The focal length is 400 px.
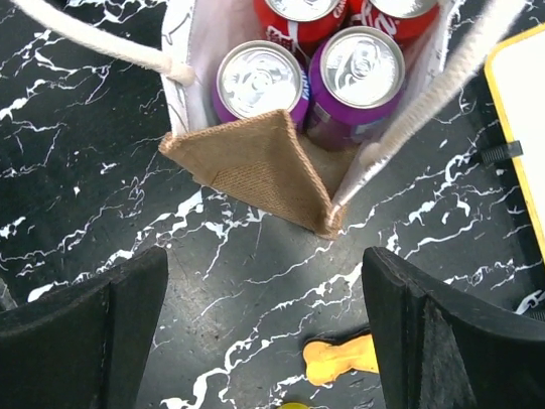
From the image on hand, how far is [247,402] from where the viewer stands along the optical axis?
35.1cm

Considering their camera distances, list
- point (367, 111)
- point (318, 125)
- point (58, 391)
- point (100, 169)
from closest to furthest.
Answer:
1. point (58, 391)
2. point (367, 111)
3. point (318, 125)
4. point (100, 169)

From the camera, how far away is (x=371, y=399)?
13.77 inches

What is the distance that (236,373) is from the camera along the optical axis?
0.353m

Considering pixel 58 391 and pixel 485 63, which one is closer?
pixel 58 391

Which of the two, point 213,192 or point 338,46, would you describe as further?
point 213,192

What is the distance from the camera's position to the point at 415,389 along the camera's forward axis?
94 millimetres

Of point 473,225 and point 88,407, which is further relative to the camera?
point 473,225

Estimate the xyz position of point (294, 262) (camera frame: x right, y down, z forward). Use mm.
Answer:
(20, 52, 358)

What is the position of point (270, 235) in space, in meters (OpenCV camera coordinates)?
(-0.002, 0.028, 0.360)

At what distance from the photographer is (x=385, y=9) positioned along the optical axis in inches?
9.96

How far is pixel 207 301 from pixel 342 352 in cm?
12.6

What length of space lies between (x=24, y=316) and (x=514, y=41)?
0.387 m

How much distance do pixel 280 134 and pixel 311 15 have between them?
0.087 meters

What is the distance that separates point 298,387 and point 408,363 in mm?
281

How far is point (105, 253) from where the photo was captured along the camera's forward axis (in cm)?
36.1

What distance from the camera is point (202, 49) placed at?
27.3cm

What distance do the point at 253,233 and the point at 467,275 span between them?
20.1cm

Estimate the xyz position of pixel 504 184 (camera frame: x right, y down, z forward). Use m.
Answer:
(0.216, -0.018, 0.360)

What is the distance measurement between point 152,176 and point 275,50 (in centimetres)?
17.3

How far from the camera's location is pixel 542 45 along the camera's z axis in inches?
12.40

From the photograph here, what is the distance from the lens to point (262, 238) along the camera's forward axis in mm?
360

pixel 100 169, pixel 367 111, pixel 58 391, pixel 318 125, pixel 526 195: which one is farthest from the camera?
pixel 100 169
